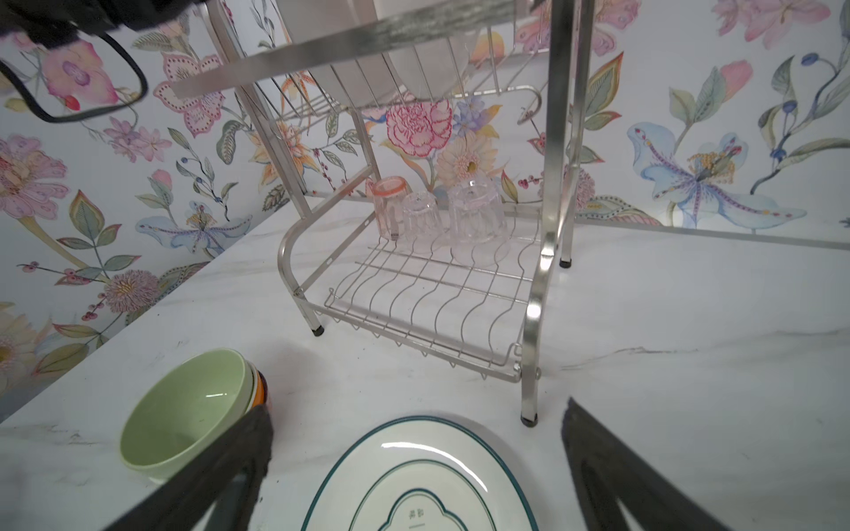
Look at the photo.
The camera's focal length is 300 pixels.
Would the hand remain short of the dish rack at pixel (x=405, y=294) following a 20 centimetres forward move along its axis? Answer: Yes
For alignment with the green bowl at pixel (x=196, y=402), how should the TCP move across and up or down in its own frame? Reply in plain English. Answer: The sideways and vertical offset from the gripper's axis to the green bowl at pixel (x=196, y=402) is 24.5 centimetres left and 21.0 centimetres down.
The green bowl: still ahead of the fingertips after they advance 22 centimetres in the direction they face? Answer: No
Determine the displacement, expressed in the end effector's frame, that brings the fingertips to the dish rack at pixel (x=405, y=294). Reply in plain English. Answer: In the end effector's own frame, reaching the dish rack at pixel (x=405, y=294) takes a move of 0.8 centimetres left, 18.3 centimetres down and 33.4 centimetres forward.
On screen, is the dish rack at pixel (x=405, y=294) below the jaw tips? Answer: No.
